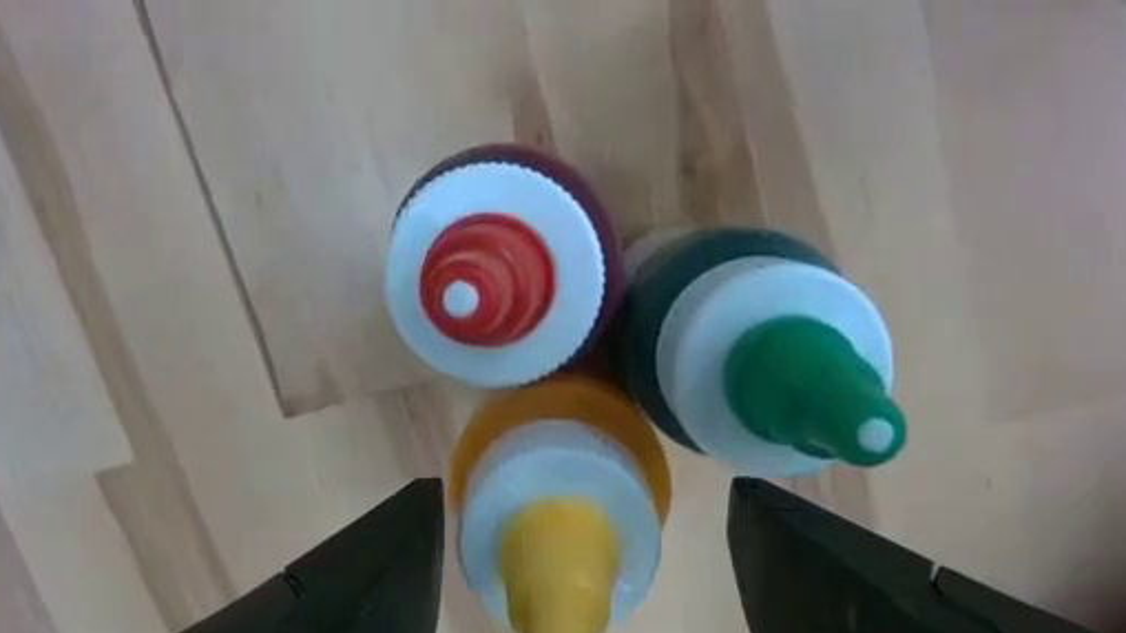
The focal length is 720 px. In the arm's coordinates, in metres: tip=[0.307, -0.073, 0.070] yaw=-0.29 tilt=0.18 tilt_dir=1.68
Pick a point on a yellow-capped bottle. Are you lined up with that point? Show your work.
Yellow-capped bottle: at (558, 521)
Where the gripper would land: (603, 520)
Error right in the image ~ -0.005 m
Error up in the image ~ 0.008 m
Image right, in the arm's axes = (cos(yaw), sin(yaw)) = (cos(-0.29), sin(-0.29)) = (0.958, -0.286)
Image up, in the arm's axes = (-sin(yaw), cos(yaw)) = (0.286, 0.958)
Move = error right * image right + error up * image up = -0.005 * (0.958, -0.286) + 0.008 * (0.286, 0.958) = (-0.003, 0.009) m
Goal = tip + move = (0.307, -0.073) + (-0.003, 0.009) = (0.304, -0.064) m
Length of the move = sqrt((-0.003)**2 + 0.009**2) = 0.009 m
Lined up (within 0.02 m)? 0.009 < 0.02, so yes
